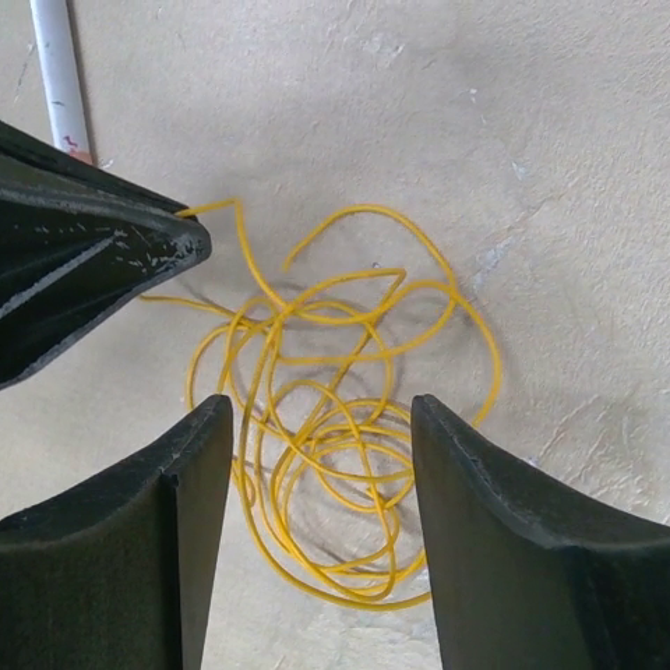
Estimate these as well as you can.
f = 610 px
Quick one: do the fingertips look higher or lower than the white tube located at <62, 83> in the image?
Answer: Lower.
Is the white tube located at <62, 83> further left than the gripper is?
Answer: yes
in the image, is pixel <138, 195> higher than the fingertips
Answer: Yes.
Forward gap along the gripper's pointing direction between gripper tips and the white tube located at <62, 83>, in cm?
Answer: Approximately 14.2 centimeters.
